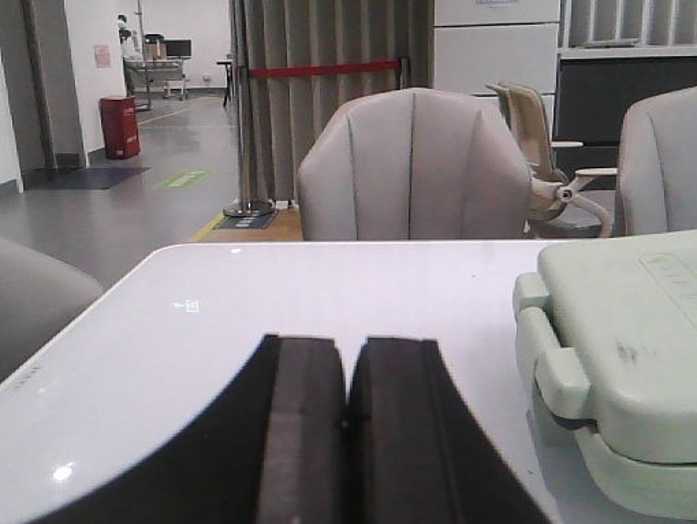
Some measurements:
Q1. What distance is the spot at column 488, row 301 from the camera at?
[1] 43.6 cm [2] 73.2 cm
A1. 2

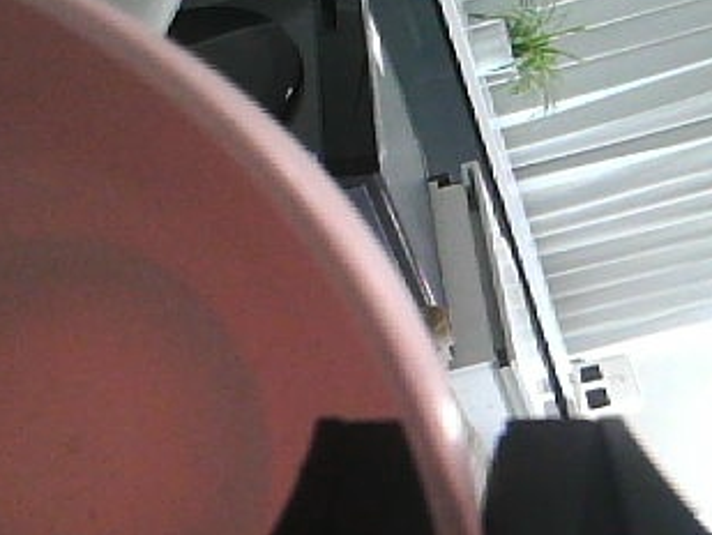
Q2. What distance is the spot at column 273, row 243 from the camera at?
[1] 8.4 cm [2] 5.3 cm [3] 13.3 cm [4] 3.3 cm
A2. 3

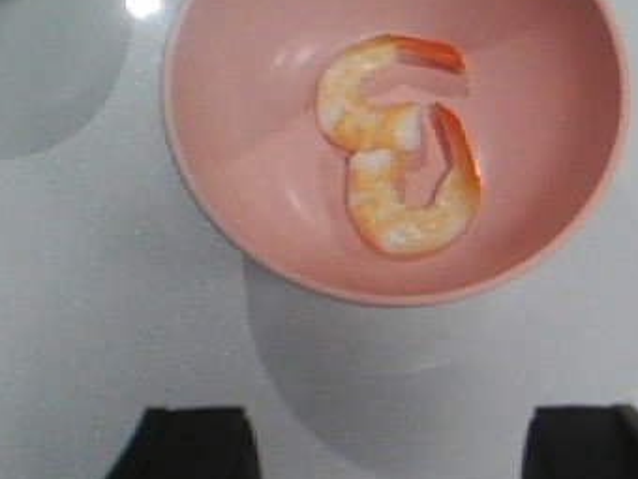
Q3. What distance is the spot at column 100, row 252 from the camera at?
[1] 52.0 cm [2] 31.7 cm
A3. 2

